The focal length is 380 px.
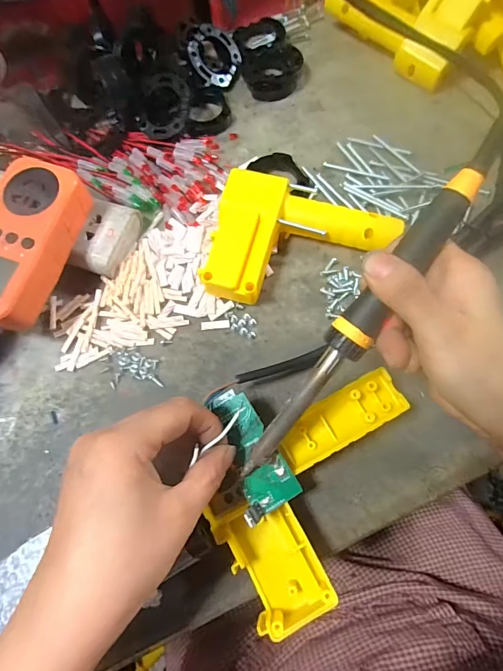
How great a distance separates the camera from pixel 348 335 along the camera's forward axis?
0.210 metres

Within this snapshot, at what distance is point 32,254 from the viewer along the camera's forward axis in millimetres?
274

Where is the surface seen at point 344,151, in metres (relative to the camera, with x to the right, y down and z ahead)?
(0.089, -0.176, 0.366)

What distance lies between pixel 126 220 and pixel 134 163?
69 mm

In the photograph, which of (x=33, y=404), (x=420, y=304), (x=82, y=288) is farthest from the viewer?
(x=82, y=288)

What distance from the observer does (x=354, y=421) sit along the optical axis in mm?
257

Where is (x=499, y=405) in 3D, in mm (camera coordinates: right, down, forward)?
(120, 34, 185)

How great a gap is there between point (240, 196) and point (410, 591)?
39.3 centimetres

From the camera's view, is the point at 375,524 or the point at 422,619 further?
the point at 422,619

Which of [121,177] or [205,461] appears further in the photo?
[121,177]

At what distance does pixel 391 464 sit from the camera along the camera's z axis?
26.8cm

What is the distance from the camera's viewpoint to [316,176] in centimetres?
35.6

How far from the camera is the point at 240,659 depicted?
36.9cm

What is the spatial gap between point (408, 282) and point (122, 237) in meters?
0.234

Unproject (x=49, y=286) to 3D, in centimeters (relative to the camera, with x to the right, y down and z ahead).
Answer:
(-15.3, -3.7, 29.0)

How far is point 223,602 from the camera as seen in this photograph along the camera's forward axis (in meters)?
0.243

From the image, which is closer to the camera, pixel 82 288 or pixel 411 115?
pixel 82 288

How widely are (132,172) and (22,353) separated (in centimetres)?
18.3

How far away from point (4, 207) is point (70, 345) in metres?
0.114

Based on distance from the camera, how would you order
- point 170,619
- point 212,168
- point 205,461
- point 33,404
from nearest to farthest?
point 205,461, point 170,619, point 33,404, point 212,168

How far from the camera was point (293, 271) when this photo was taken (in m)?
0.327

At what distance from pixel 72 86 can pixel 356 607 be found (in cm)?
59.9

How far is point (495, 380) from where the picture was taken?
7.19 inches
